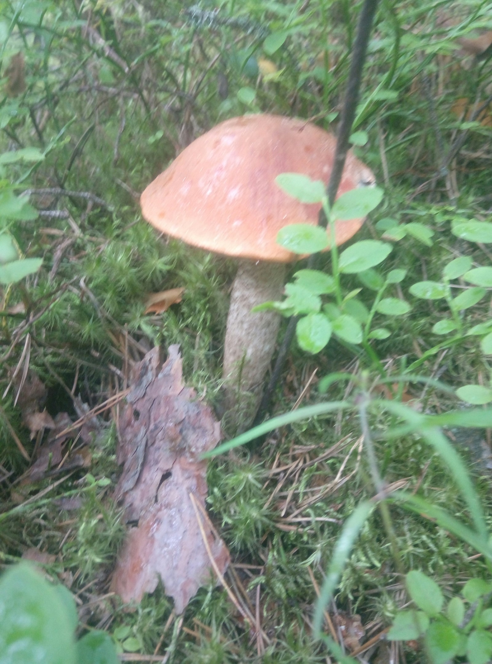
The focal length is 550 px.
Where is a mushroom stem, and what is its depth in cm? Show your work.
Pixel: (250, 329)
Edge pixels: (242, 424), (261, 261)
Size in pixels = √((261 - 242)² + (424 - 261)²) = 164 px
Physical size ≈ 10.1 cm
Depth = focal length · physical size / size in pixels = 550 · 10.1 / 164 = 33.9 cm
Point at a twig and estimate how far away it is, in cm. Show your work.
Pixel: (68, 194)
Edge pixels: (26, 189), (110, 206)
Size in pixels = √((110 - 26)² + (206 - 189)²) = 86 px
Physical size ≈ 5.7 cm
Depth = focal length · physical size / size in pixels = 550 · 5.7 / 86 = 36.5 cm
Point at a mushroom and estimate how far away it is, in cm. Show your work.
Pixel: (247, 220)
Edge pixels: (247, 417), (255, 117)
Size in pixels = √((255 - 247)² + (417 - 117)²) = 300 px
Physical size ≈ 15.6 cm
Depth = focal length · physical size / size in pixels = 550 · 15.6 / 300 = 28.6 cm
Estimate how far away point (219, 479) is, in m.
0.310
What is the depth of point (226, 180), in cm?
27.8
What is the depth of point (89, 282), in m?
0.373
